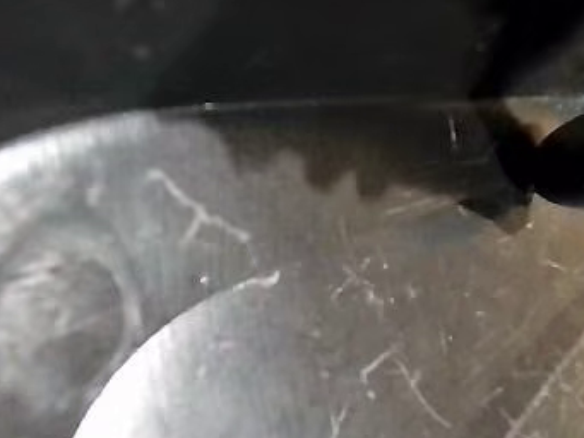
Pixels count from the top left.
Measured from the camera, the closer of the point at (81,343) and the point at (47,12) is the point at (47,12).
The distance separating the point at (28,308) and the point at (81,343) is roughly 13 mm.
Relative to the camera, the point at (338,0) sits at a depth of 114 mm.
The point at (65,361) appears at a camera distance of 122 mm.
The camera sees the point at (415,5) at a depth of 120 mm.
The picture puts the point at (28,308) at a depth of 121 mm.
The camera is separated from the point at (79,339) by 123 mm.
